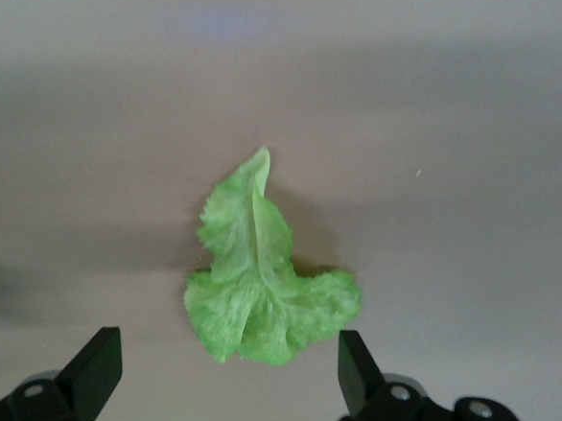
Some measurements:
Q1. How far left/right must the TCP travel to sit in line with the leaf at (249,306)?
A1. 0.6 cm right or so.

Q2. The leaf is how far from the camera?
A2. 25.2 cm, roughly.

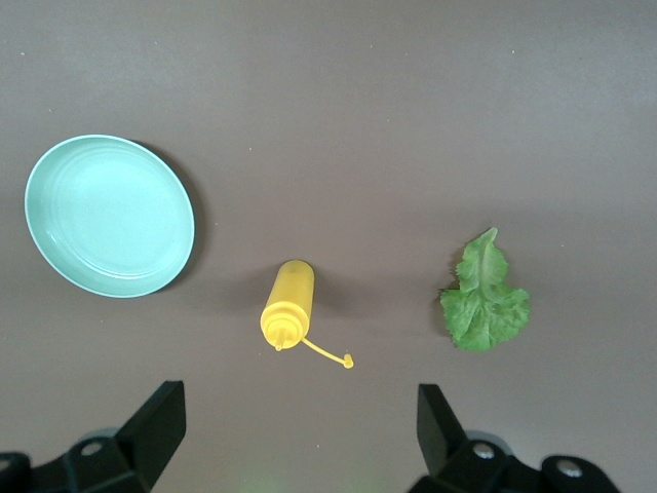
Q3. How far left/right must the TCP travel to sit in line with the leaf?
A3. 22.1 cm right or so.

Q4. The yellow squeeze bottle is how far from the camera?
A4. 37.3 cm, roughly.

